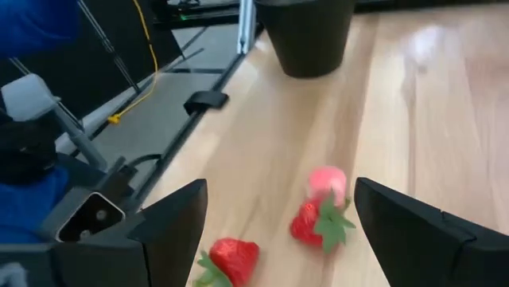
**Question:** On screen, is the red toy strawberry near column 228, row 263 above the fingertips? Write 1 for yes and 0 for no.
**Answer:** 0.

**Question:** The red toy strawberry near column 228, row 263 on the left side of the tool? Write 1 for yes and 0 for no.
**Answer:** 1

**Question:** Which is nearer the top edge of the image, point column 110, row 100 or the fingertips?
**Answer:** Point column 110, row 100.

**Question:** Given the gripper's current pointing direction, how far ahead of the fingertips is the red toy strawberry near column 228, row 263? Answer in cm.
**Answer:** About 3cm.

